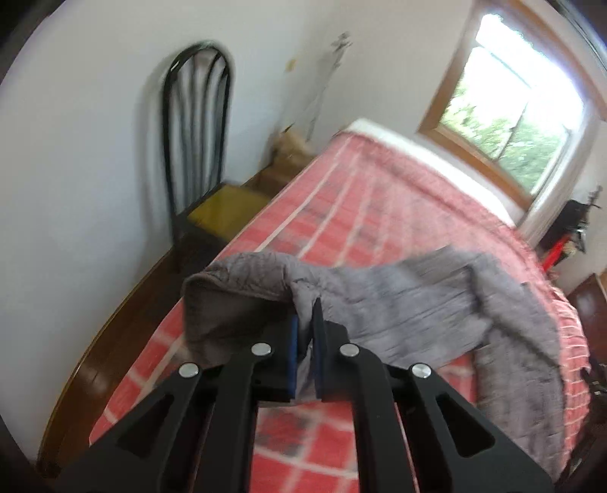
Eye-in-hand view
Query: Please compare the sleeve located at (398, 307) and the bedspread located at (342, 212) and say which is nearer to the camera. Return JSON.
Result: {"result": "sleeve"}
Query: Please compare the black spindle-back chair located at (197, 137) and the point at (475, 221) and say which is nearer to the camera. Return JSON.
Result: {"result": "point at (475, 221)"}
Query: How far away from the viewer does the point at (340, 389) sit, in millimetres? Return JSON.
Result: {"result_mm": 66}
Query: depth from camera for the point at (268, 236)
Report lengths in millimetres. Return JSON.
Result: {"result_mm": 330}
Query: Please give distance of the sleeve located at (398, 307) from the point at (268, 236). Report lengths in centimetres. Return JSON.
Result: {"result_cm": 20.4}
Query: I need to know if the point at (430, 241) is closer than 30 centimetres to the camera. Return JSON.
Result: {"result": false}
